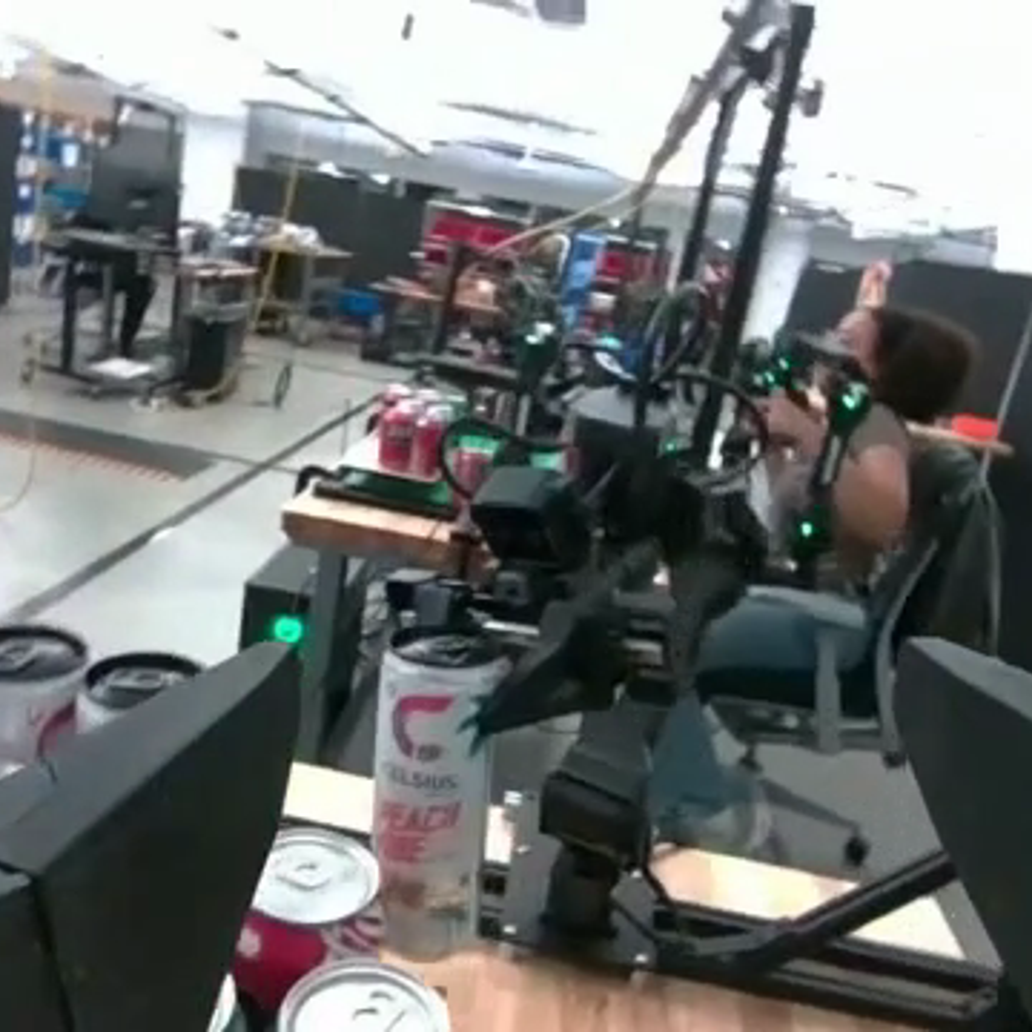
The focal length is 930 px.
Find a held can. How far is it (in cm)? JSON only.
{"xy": [431, 792], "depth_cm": 43.6}
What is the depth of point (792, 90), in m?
1.626
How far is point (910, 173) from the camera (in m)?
4.702
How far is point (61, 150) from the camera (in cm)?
527.0
